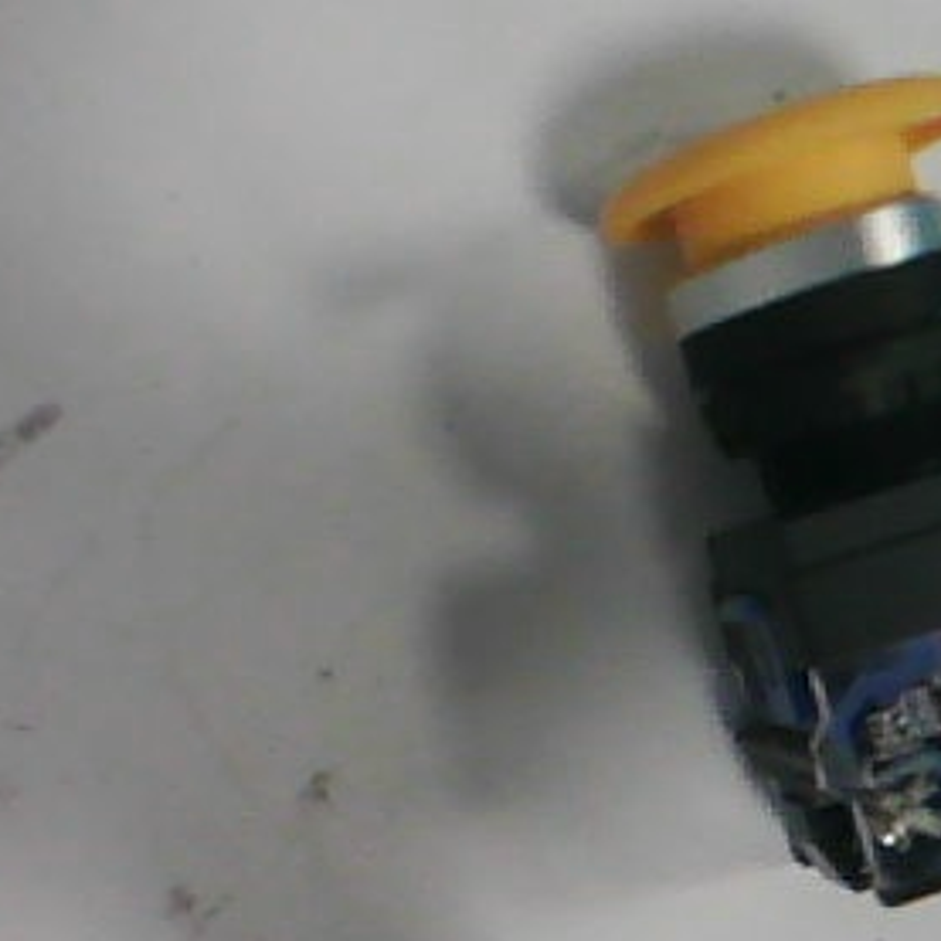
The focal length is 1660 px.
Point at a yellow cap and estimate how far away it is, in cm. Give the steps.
Position in the image: (823, 161)
Edge pixels: (772, 114), (814, 225)
Apparent size = sqrt((814 - 772)^2 + (225 - 114)^2) = 119 px
Actual size: about 1.1 cm
Distance = focal length * actual size / apparent size = 1660 * 1.1 / 119 = 15.3 cm
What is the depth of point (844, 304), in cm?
16.3
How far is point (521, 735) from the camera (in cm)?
19.3
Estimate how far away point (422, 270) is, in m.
0.19
